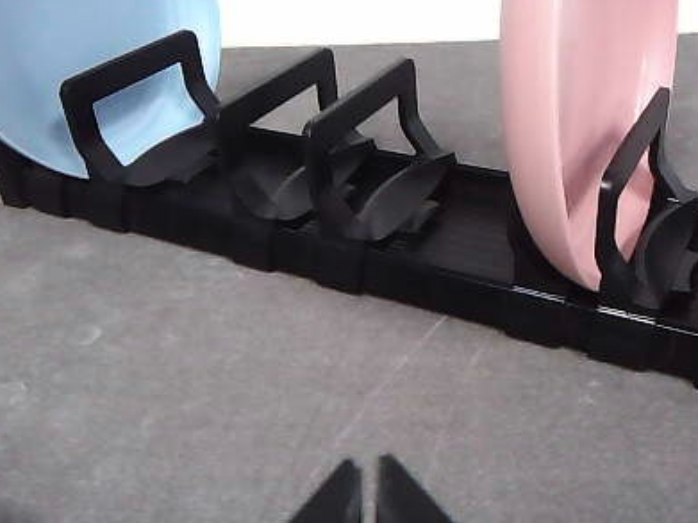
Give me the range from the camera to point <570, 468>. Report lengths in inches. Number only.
11.0
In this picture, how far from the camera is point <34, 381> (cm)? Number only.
33.7
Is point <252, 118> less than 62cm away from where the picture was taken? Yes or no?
Yes.
